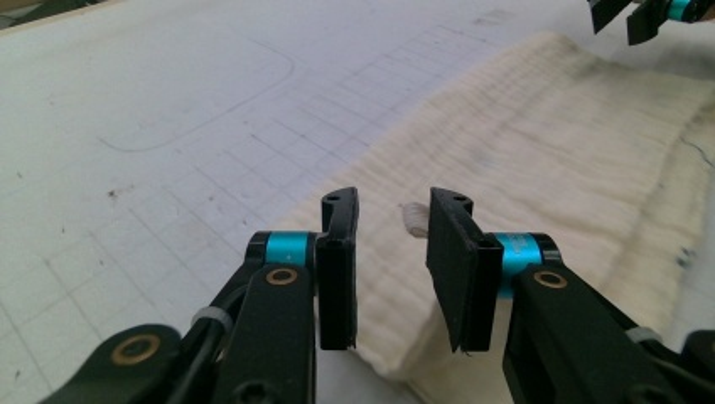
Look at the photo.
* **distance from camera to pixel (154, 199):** 183 millimetres.
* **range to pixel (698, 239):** 178 millimetres.
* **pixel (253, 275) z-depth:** 71 millimetres.
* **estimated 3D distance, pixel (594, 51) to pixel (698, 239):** 209 millimetres.
